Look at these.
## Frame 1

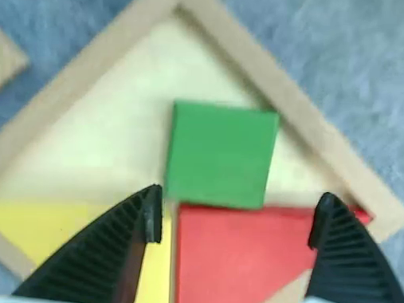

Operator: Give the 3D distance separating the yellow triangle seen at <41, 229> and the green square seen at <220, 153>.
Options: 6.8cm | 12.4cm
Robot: 6.8cm
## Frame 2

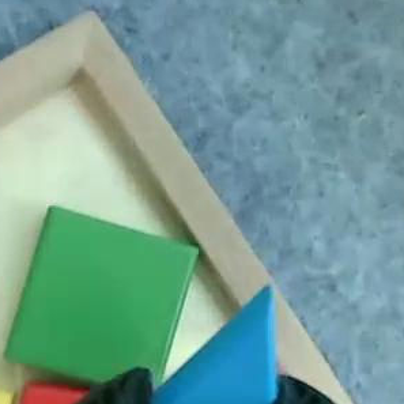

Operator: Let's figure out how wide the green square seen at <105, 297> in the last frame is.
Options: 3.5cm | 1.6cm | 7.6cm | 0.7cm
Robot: 3.5cm
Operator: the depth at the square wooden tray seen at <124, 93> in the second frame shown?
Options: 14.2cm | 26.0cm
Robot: 14.2cm
